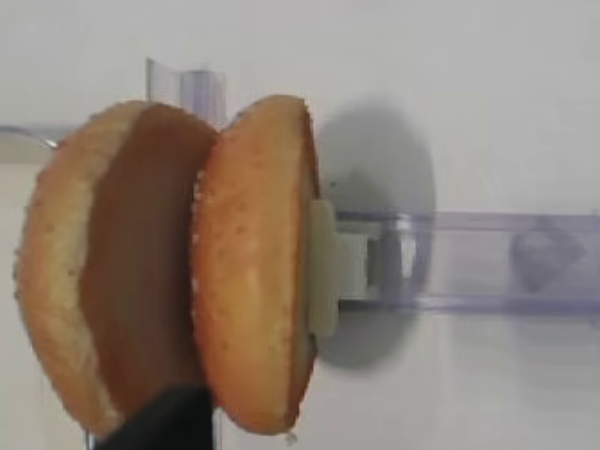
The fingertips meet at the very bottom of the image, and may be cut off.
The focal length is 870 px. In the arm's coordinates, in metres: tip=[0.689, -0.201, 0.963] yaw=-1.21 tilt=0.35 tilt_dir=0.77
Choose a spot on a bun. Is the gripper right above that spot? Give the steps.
Bun: pixel (258, 185)
Going straight down, the gripper lands at: (483, 309)
Error right in the image ≈ -0.048 m
Error up in the image ≈ 0.039 m
Image right, in the arm's axes = (cos(yaw), sin(yaw)) = (cos(-1.21), sin(-1.21)) = (0.353, -0.936)
Image up, in the arm's axes = (-sin(yaw), cos(yaw)) = (0.936, 0.353)
Move = error right × image right + error up × image up = -0.048 × (0.353, -0.936) + 0.039 × (0.936, 0.353) = (0.020, 0.059) m
Goal = tip + move = (0.689, -0.201) + (0.020, 0.059) = (0.709, -0.142) m
Distance to move = √(0.020² + 0.059²) = 0.062 m
Lined up (within 0.02 m)? 0.062 ≥ 0.02, so no
